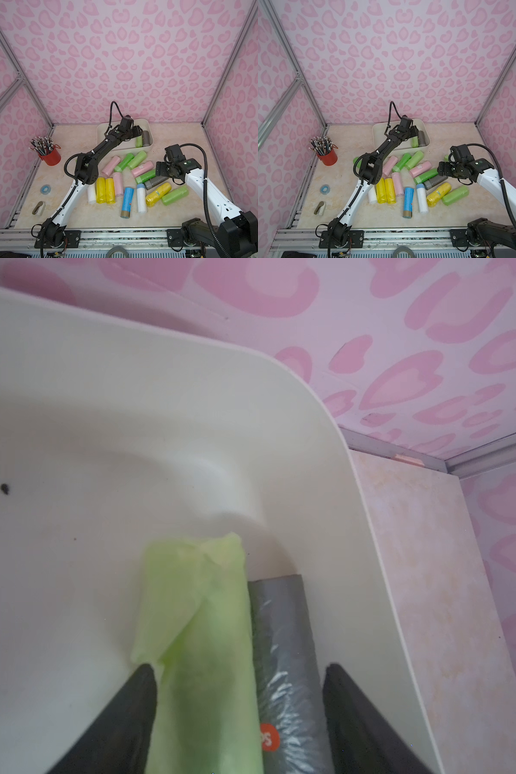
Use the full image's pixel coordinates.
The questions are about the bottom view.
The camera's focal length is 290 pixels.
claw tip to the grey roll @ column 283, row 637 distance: 4.6 cm
